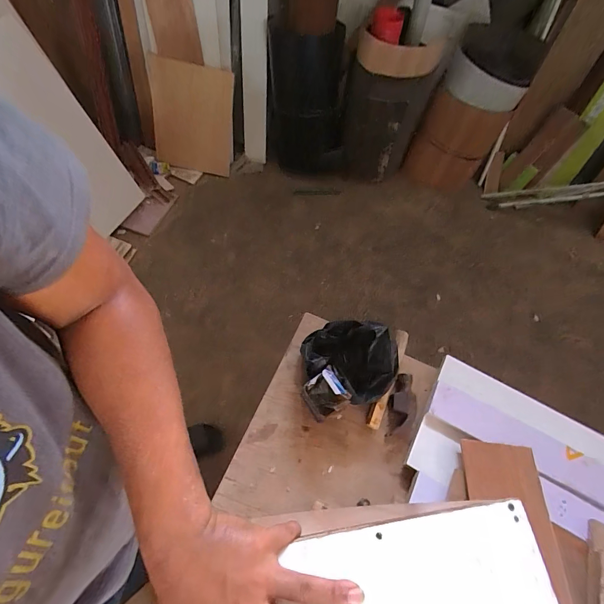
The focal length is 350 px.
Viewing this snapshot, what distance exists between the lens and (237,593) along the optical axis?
0.281m

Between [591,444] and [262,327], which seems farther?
[262,327]

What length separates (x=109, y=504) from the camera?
365 millimetres

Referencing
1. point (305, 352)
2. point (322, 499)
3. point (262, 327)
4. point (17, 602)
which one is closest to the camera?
point (17, 602)

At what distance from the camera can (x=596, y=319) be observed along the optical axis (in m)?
1.772

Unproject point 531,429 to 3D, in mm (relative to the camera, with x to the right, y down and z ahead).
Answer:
(440, 246, 664)

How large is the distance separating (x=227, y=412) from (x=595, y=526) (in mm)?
1266

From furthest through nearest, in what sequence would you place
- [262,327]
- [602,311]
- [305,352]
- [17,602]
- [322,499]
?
[602,311], [262,327], [305,352], [322,499], [17,602]

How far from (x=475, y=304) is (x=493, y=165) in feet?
2.789

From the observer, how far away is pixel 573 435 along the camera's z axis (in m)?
0.662

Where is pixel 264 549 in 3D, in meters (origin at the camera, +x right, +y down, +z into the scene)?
(-0.033, 0.219, 0.306)

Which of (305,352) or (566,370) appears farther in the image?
(566,370)

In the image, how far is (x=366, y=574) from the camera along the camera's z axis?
1.061 feet

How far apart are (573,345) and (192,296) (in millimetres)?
1893

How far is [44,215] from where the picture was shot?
23.8cm

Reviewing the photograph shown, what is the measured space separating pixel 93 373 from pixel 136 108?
2.043m

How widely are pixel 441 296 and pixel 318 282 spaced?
63.8 centimetres

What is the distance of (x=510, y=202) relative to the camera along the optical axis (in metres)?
2.005

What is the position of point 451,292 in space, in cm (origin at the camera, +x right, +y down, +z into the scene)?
(77.9, -4.8, 180.2)

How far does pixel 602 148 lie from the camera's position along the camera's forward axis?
177.2 cm

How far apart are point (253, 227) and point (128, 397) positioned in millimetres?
1708

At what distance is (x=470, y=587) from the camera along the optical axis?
32.5 centimetres

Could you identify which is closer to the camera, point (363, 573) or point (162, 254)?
point (363, 573)
